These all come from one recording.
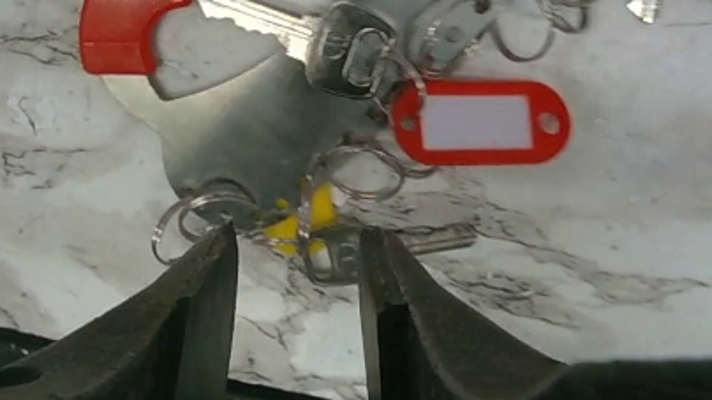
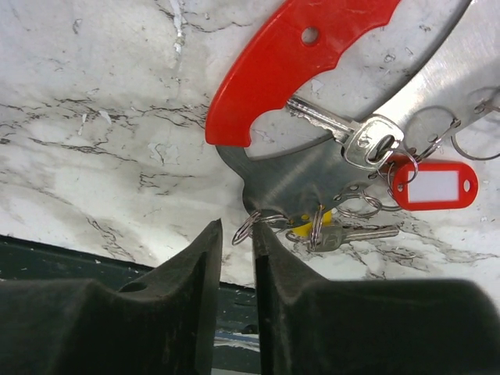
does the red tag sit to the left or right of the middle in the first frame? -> right
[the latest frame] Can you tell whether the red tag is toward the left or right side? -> right
